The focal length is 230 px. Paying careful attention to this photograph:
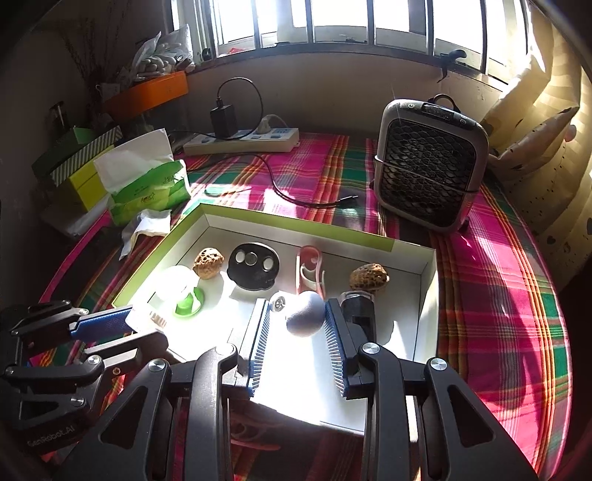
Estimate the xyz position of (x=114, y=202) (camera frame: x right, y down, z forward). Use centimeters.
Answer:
(-27.0, -6.9, 25.9)

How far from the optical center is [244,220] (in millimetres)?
226

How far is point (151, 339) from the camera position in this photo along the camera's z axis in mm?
101

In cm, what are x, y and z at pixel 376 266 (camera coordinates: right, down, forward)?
(6.3, 1.4, 16.5)

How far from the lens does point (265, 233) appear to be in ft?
0.748

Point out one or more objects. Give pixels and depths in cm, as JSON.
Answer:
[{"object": "small fan heater", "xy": [426, 163], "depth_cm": 18.3}, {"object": "white-and-green cup", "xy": [183, 292], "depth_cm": 16.1}, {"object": "pink clip", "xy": [310, 272], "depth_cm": 18.6}, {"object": "green tissue pack", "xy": [144, 185], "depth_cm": 28.1}, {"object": "black cylinder", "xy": [357, 311], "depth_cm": 14.7}]

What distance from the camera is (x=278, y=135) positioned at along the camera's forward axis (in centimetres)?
38.9

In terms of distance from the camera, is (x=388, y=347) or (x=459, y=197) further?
(x=459, y=197)

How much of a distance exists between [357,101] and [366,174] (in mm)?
250

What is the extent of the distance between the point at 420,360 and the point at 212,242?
0.225 meters

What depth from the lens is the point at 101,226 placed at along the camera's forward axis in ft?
0.968

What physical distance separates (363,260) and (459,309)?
0.105 metres

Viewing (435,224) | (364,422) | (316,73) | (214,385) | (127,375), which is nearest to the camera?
(214,385)

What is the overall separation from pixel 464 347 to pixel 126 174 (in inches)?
17.92

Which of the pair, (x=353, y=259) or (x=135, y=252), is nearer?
(x=353, y=259)

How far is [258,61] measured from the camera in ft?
1.380

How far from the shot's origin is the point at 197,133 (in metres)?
0.482

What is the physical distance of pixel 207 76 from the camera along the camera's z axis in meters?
0.467
